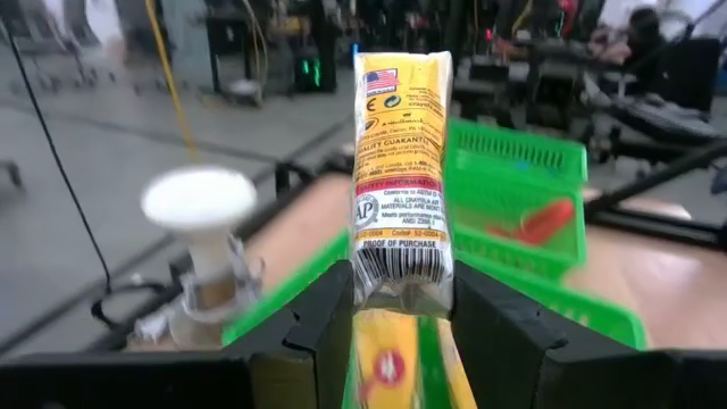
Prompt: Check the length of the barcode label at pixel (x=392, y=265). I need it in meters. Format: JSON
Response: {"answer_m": 0.023}

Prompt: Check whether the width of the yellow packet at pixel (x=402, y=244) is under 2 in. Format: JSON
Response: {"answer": true}

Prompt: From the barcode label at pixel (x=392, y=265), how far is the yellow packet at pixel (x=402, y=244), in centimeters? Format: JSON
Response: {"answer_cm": 0.6}

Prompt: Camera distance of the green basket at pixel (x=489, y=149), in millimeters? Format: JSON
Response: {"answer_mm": 475}

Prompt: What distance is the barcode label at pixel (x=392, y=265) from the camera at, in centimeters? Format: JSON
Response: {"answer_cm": 9.3}

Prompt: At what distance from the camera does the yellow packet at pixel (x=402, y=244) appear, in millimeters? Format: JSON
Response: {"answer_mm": 93}

